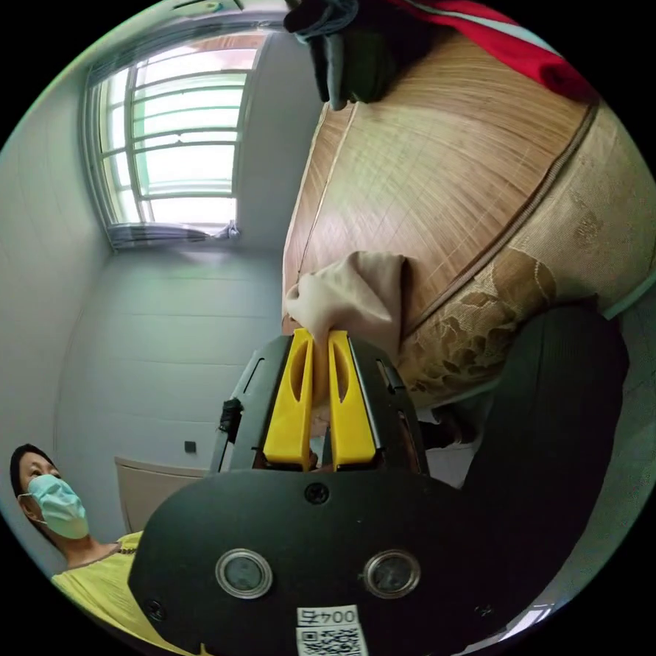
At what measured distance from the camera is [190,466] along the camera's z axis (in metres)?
1.25

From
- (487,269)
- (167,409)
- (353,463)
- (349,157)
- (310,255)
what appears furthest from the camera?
(167,409)

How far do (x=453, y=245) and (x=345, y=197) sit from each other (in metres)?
0.48

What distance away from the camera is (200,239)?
2234 millimetres

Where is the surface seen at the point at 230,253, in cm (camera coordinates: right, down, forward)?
(-129.7, -100.7, 246.8)

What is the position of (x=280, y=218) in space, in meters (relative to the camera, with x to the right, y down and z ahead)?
(-0.573, -1.343, 2.277)

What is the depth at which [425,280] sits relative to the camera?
10.87 inches

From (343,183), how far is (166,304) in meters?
2.26

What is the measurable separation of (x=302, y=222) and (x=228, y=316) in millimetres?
1379

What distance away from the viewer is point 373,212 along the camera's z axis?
16.78 inches

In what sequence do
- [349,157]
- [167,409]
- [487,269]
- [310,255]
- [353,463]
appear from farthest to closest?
[167,409]
[310,255]
[349,157]
[487,269]
[353,463]

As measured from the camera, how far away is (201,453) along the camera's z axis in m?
1.35

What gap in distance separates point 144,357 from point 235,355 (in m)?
0.98

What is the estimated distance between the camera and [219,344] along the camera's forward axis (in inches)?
74.29

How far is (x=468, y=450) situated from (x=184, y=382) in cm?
214.5

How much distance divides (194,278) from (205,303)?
1.370 ft

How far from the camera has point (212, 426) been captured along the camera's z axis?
1.49 metres

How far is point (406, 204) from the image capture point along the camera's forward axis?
31.8 cm

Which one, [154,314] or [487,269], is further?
[154,314]

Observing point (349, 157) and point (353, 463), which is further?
point (349, 157)

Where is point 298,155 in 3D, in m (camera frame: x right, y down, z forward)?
(-0.283, -1.751, 1.661)

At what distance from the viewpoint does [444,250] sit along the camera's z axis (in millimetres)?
242
